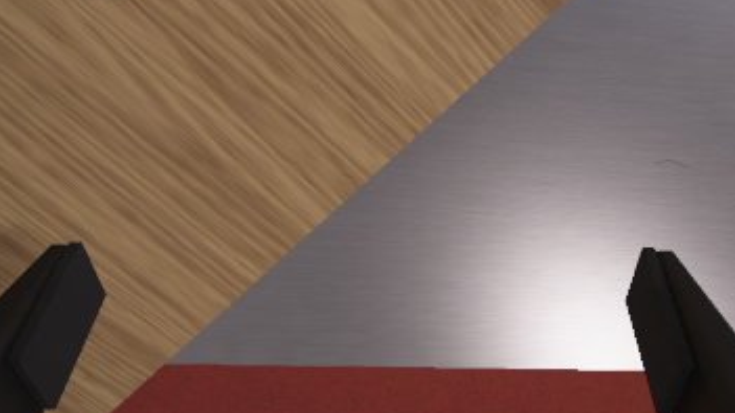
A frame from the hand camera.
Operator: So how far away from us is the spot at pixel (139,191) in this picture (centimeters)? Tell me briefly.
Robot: Roughly 21.1 cm.
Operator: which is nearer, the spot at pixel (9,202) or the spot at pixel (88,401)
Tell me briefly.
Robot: The spot at pixel (9,202), it seems.
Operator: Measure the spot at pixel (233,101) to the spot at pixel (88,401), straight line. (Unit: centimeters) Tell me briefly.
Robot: Close to 11.8 cm.
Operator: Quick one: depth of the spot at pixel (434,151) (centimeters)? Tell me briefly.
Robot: 21.1 cm or so.
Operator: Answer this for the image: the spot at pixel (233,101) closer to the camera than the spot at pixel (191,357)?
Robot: yes
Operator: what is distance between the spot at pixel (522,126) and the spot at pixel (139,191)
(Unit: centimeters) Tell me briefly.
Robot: Around 11.9 cm.
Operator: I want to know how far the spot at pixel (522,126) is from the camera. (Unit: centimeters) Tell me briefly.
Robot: Looks like 20.9 cm.
